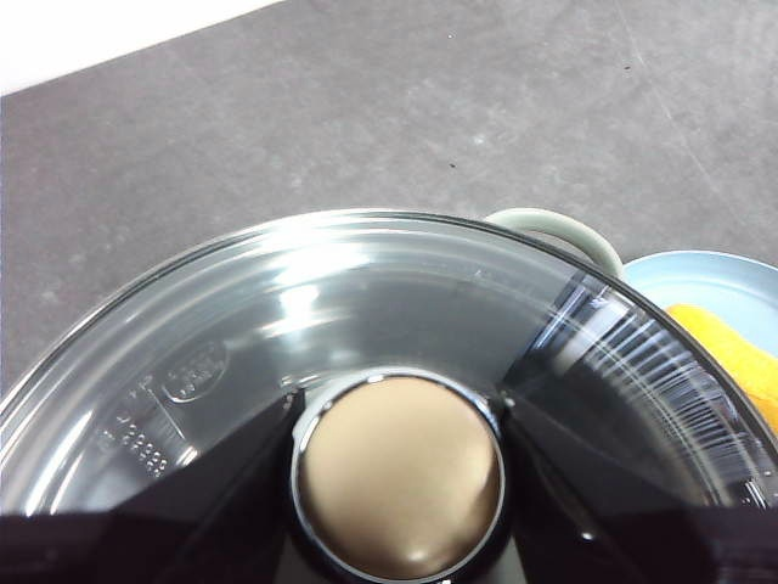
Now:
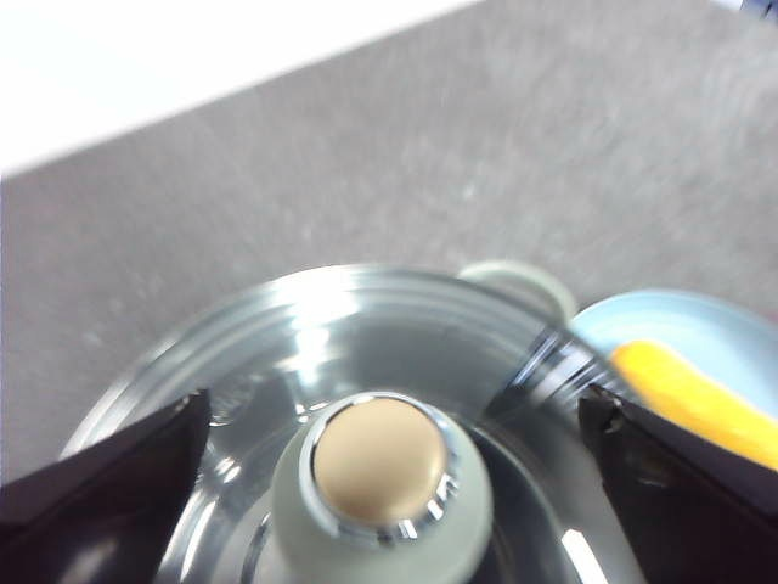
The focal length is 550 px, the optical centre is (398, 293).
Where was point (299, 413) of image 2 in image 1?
[285, 386]
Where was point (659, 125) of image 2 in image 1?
[690, 70]
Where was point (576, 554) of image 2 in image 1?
hidden
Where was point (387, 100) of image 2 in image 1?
[387, 36]
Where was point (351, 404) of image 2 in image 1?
[359, 384]
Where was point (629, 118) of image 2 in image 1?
[657, 61]
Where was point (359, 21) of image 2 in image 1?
out of view
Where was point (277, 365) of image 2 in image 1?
[257, 329]
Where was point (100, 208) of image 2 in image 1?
[61, 150]
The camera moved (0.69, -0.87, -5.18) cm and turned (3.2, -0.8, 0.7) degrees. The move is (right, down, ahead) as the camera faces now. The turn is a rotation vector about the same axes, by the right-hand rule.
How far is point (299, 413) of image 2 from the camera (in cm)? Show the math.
Match in image 1: (285, 386)
Lens distortion: small
With the camera's turn undone = (285, 386) rotated by (-3.2, 0.8, -0.7) degrees = (293, 419)
Shift in x = 293 - 299 = -6 px, too small to triangulate
Depth ≈ 27.4 cm
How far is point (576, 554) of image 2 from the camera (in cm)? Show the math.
Match in image 1: hidden, so can't triangulate
Depth ≈ 27.3 cm
